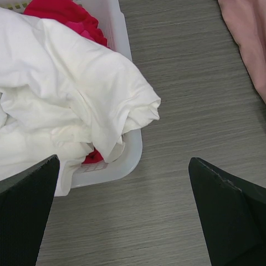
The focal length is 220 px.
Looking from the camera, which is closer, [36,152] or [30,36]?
[30,36]

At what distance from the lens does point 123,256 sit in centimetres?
31.2

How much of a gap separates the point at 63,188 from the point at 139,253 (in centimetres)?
17.9

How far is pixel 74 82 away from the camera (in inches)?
9.34

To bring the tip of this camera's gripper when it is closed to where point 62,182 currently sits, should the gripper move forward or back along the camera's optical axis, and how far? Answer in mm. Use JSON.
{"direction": "forward", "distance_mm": 57}

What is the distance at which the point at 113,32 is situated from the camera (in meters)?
0.273

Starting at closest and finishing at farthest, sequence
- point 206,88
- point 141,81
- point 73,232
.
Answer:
point 141,81
point 73,232
point 206,88

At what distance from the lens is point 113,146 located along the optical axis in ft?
0.777

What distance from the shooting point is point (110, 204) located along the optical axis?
12.87 inches

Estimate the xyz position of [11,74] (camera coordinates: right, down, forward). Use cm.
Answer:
(-11.3, -5.4, 20.0)

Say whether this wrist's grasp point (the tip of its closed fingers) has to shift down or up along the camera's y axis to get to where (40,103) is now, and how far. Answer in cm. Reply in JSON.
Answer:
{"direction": "up", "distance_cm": 4.9}

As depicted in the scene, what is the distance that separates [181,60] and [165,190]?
0.220 m

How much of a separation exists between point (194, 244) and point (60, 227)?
19.9 cm

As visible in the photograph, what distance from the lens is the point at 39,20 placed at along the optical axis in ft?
0.771

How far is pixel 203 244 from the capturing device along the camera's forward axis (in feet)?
1.037

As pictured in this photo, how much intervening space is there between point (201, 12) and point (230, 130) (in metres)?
0.222

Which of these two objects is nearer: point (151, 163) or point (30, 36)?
point (30, 36)

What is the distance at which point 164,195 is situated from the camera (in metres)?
0.330

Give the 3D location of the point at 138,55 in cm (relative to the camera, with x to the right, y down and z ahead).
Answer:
(1.0, -13.5, 37.7)

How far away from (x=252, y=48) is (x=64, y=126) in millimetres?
333

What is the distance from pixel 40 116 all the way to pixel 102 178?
91mm

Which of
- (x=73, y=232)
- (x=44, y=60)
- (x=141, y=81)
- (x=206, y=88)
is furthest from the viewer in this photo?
(x=206, y=88)

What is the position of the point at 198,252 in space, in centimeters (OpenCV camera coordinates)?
(9.5, 17.4, 31.3)

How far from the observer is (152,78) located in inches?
14.49

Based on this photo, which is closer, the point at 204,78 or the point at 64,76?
the point at 64,76

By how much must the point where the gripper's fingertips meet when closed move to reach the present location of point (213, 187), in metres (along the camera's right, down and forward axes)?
(0.046, 0.009, -0.038)

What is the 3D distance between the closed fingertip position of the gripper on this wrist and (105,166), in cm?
10.4
